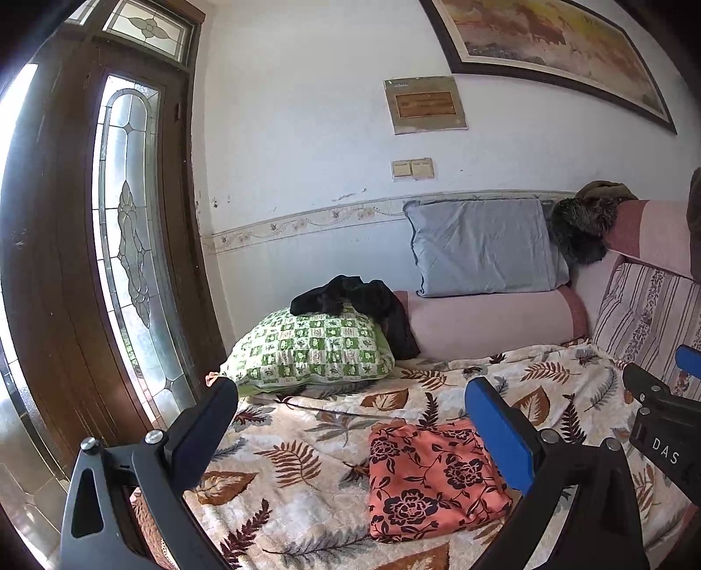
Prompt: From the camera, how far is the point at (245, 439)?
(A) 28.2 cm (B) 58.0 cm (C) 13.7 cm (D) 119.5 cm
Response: (B) 58.0 cm

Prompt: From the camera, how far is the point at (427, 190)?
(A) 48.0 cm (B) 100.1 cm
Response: (B) 100.1 cm

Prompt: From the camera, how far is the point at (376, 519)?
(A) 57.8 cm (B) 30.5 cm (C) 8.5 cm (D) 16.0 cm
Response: (B) 30.5 cm

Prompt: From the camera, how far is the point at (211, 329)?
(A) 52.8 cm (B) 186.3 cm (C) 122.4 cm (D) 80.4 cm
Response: (C) 122.4 cm

